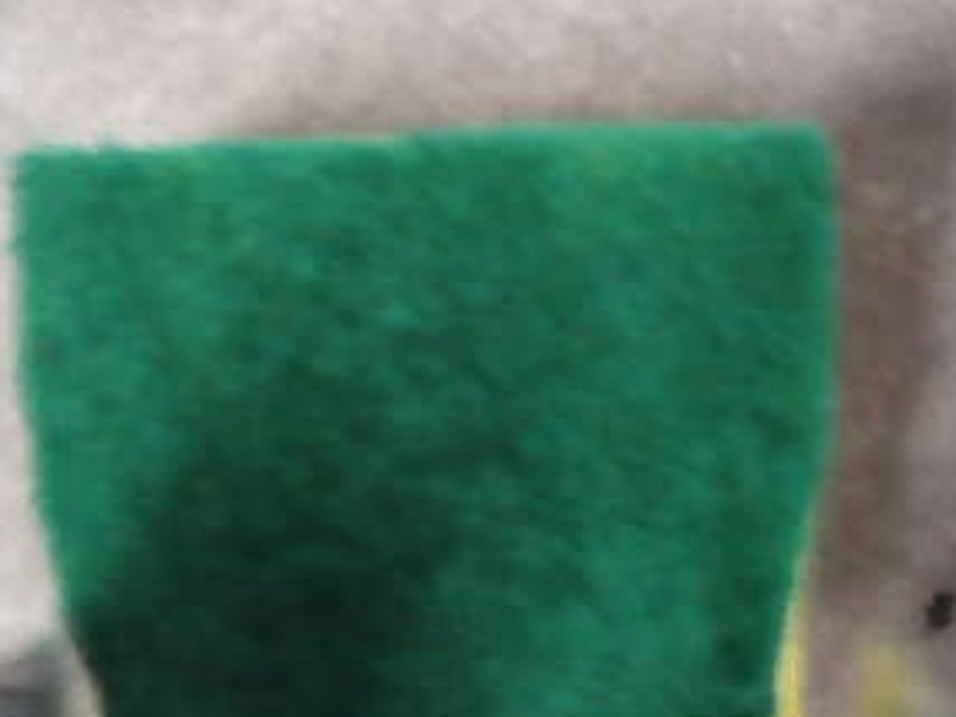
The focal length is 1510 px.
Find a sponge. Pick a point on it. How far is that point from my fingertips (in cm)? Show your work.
Where the fingertips would meet: at (472, 679), depth ≈ 13.4 cm
Sponge: at (429, 432), depth ≈ 11.6 cm
Forward = object depth − fingertip depth = 11.6 − 13.4 = -1.8 cm
Right of the fingertips ≈ -0.3 cm
Down from the fingertips ≈ -2.2 cm
Distance = √(forward² + right² + down²) = √((-1.8)² + (-0.3)² + (-2.2)²) = 2.9 cm
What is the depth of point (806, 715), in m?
0.14
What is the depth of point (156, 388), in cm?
11.8
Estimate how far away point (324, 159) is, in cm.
11.7
